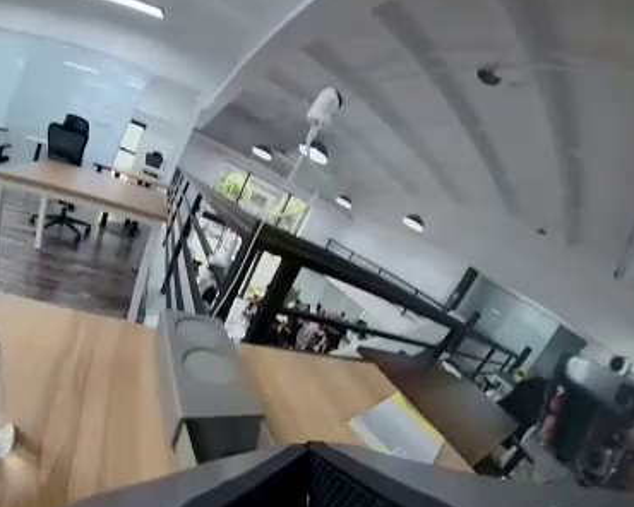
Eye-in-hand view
farther from camera: the spot at x=418, y=305 than the spot at x=357, y=280? Yes.
How much more distant than the spot at x=196, y=375 is the spot at x=355, y=430 (centimeters)? 14.1 centimeters.
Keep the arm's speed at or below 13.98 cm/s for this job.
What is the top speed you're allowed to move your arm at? My arm's top speed for this job is 13.98 cm/s.
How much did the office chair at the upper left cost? I can't tell the chair's price from this photo.
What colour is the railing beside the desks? Black
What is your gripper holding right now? Nothing that I can see
Not the pixel distance, the real one: how far is the spot at x=196, y=375 from the spot at x=357, y=280 (centimeters)? Somewhere around 70.1 centimeters.
